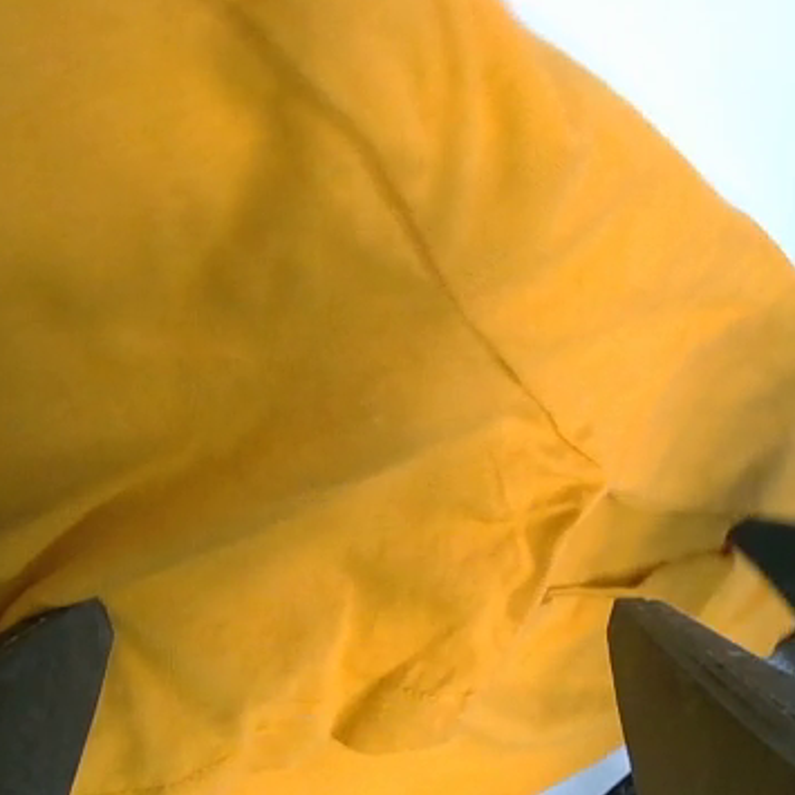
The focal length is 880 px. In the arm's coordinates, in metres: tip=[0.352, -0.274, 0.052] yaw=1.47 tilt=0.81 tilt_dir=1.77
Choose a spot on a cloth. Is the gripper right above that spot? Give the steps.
Cloth: at (249, 303)
Spot straight below the gripper: (266, 552)
Gap right in the picture: about 0.004 m
Gap up in the picture: about 0.047 m
Picture right, in the arm's axes = (cos(yaw), sin(yaw)) = (cos(1.47), sin(1.47)) = (0.101, 0.995)
Picture up, in the arm's axes = (-sin(yaw), cos(yaw)) = (-0.995, 0.101)
Move = gap right * picture right + gap up * picture up = 0.004 * (0.101, 0.995) + 0.047 * (-0.995, 0.101) = (-0.046, 0.009) m
Target = tip + move = (0.352, -0.274) + (-0.046, 0.009) = (0.306, -0.265) m
Distance to move = sqrt((-0.046)^2 + 0.009^2) = 0.047 m
Lined up (within 0.02 m)? 0.047 >= 0.02, so no
